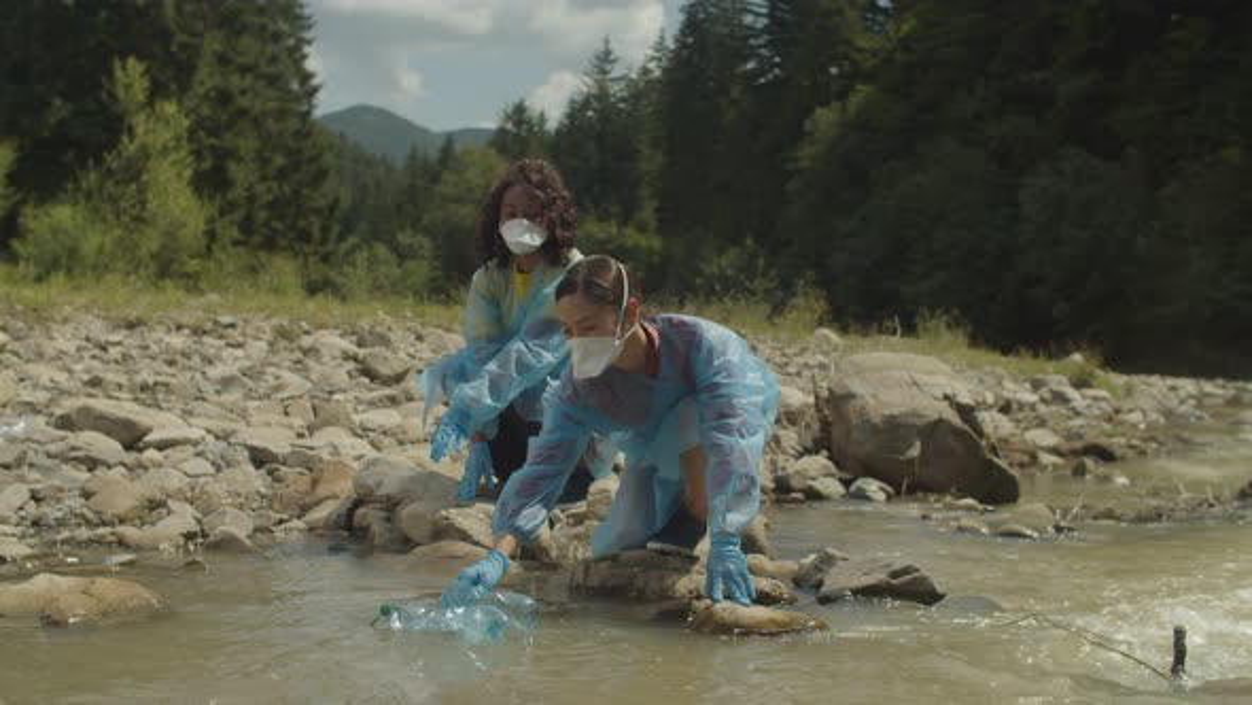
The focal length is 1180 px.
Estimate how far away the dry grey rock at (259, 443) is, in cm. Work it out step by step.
Opposite edges: (231, 436), (296, 439)
Real span: about 28.5 cm
Span in the image = sqrt((296 - 231)^2 + (439 - 436)^2) = 65 px
Distance = focal length * real span / span in the image = 1180 * 28.5 / 65 = 517.4 cm
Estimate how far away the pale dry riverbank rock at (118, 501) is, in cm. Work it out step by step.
Opposite edges: (86, 498), (150, 498)
Real span: about 24.2 cm
Span in the image = 150 - 86 = 64 px
Distance = focal length * real span / span in the image = 1180 * 24.2 / 64 = 446.2 cm
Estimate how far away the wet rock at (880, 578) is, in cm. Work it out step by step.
Opposite edges: (816, 592), (945, 593)
Real span: about 38.3 cm
Span in the image = sqrt((945 - 816)^2 + (593 - 592)^2) = 129 px
Distance = focal length * real span / span in the image = 1180 * 38.3 / 129 = 350.3 cm
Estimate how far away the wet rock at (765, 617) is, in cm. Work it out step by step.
Opposite edges: (687, 616), (825, 623)
Real span: about 36.3 cm
Span in the image = sqrt((825 - 687)^2 + (623 - 616)^2) = 138 px
Distance = focal length * real span / span in the image = 1180 * 36.3 / 138 = 310.4 cm
